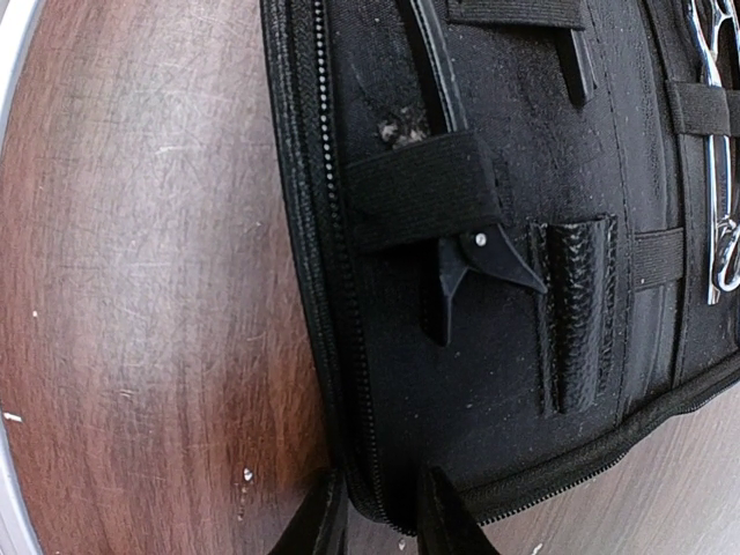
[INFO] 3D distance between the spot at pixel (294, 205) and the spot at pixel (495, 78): 5.6 cm
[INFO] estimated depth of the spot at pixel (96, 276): 7.2 cm
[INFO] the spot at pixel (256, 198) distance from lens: 7.9 cm
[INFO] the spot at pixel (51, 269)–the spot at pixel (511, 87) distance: 11.8 cm
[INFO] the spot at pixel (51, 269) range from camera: 6.8 cm
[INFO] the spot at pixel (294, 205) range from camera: 7.8 cm
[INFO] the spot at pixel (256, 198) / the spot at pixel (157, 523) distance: 9.3 cm
